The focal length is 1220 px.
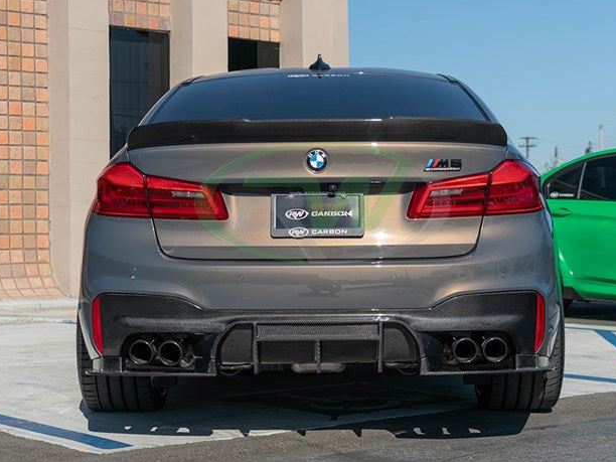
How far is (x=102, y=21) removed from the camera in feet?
57.5

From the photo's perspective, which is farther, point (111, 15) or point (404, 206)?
point (111, 15)

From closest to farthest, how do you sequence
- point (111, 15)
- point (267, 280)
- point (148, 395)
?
1. point (267, 280)
2. point (148, 395)
3. point (111, 15)

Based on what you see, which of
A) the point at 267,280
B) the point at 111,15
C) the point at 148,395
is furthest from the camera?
the point at 111,15

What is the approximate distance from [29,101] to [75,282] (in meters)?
2.65

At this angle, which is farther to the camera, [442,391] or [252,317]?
[442,391]

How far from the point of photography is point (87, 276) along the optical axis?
17.1 ft

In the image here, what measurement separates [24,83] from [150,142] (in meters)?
12.6

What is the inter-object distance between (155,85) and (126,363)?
14.2 meters

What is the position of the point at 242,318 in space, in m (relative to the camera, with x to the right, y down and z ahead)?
(-0.27, 0.35, 4.91)

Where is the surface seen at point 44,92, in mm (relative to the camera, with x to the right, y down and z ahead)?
(-3765, -1987, 17429)

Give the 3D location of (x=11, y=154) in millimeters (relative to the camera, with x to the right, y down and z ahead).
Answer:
(-4141, -1069, 17048)

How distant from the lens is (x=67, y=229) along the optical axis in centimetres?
1711

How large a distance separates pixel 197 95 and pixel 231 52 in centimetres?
1389

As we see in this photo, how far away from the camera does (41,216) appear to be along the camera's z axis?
17361mm

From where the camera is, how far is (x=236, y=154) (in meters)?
5.03

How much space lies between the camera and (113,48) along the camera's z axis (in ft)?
60.4

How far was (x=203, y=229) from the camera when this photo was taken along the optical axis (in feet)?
16.4

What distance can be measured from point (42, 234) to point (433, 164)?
13.1 metres

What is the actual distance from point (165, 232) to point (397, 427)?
1530mm

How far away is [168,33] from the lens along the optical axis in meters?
19.0

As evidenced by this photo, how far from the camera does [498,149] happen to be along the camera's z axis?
5.15 meters
